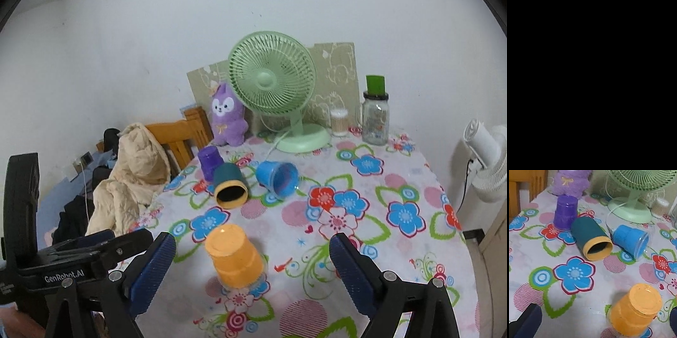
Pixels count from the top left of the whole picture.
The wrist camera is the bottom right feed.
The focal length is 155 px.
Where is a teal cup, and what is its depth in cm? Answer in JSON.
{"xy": [591, 242], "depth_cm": 30.8}
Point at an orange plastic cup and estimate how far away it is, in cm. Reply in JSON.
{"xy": [635, 316], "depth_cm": 19.9}
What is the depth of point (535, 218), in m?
0.407
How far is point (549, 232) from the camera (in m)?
0.379
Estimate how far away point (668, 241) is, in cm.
49.0
